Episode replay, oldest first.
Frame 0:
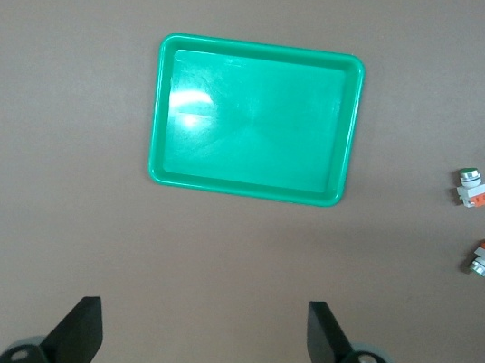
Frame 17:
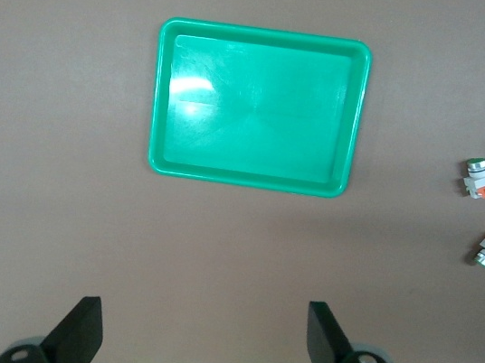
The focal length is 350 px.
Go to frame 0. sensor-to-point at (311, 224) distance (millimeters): 637
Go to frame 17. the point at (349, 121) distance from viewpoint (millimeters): 582
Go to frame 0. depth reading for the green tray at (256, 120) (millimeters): 611
